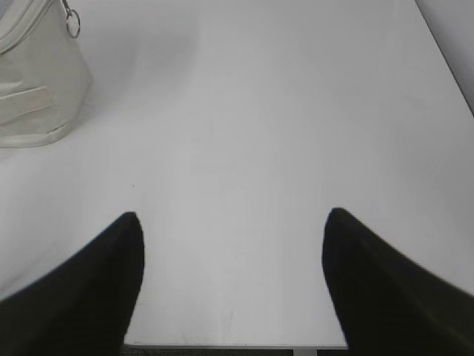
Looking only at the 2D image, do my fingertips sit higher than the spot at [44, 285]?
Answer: Yes.
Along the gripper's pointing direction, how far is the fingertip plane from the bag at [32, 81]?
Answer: About 10.6 inches.
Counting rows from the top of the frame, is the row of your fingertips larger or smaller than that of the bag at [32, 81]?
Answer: The row number is larger for the fingertips.
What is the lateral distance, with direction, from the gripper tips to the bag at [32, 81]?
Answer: Roughly 7.6 inches to the left for the bag at [32, 81].
